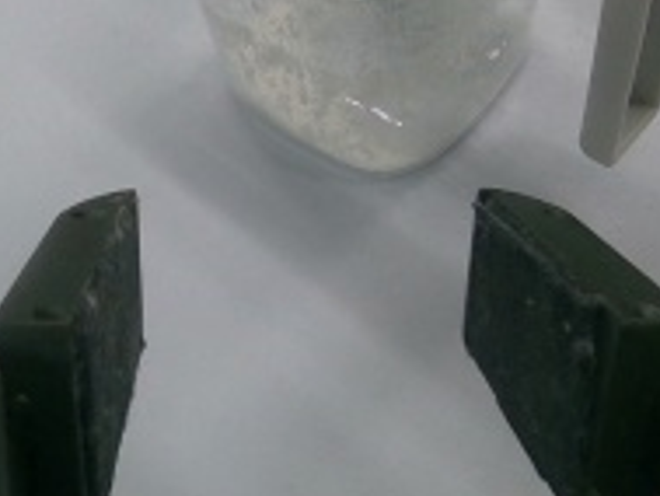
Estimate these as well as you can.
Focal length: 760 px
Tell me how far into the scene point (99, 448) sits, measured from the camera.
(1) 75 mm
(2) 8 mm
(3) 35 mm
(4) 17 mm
1

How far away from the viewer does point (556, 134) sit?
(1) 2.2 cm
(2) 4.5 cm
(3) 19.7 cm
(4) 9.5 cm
3

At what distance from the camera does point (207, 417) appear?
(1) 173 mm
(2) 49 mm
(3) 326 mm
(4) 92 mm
1

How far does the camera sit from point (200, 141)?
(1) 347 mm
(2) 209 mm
2

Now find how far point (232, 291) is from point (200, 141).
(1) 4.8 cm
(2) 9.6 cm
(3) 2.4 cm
1

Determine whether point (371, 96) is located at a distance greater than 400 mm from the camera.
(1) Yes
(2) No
2

